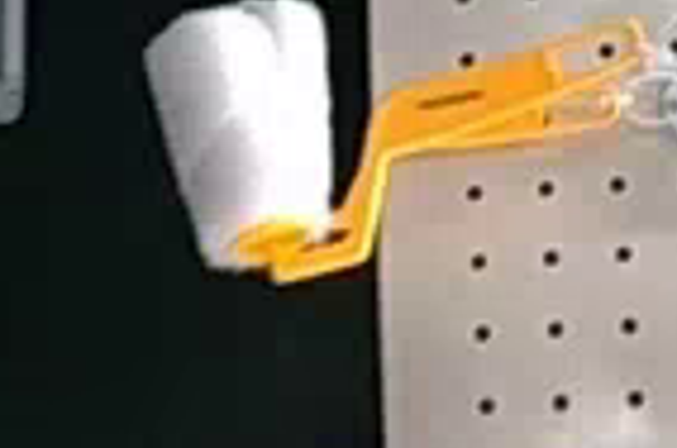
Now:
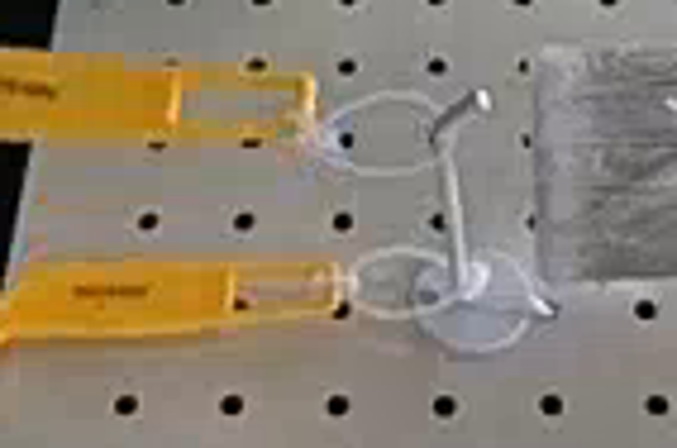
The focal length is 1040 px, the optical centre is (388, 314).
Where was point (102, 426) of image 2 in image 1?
[460, 209]
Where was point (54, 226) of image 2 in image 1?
[401, 67]
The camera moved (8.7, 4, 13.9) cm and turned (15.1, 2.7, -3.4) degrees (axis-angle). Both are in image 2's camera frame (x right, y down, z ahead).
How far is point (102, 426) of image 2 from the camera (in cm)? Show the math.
Same point in image 1: (460, 209)
Lens distortion: small
Without the rotation = (460, 209) rotated by (-15.1, -2.7, 3.4) degrees = (409, 488)
Disparity in x = 409 - 102 = 307 px
Pixels from centre = 409 - 388 = 21 px
Depth = (focal length · move right - pixels from centre · move ahead) / disparity = (1040 · 8.7 - 21 · 13.9) / 307 = (9048 - 291.9) / 307 = 8756.1 / 307 = 28.5 cm
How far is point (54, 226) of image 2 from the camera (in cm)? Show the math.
Same point in image 1: (401, 67)
Lens distortion: small
Without the rotation = (401, 67) rotated by (-15.1, -2.7, 3.4) degrees = (358, 345)
Disparity in x = 358 - 54 = 304 px
Pixels from centre = 358 - 388 = -30 px
Depth = (focal length · move right - pixels from centre · move ahead) / disparity = (1040 · 8.7 - (-30) · 13.9) / 304 = (9048 - (-417)) / 304 = 9465 / 304 = 31.1 cm
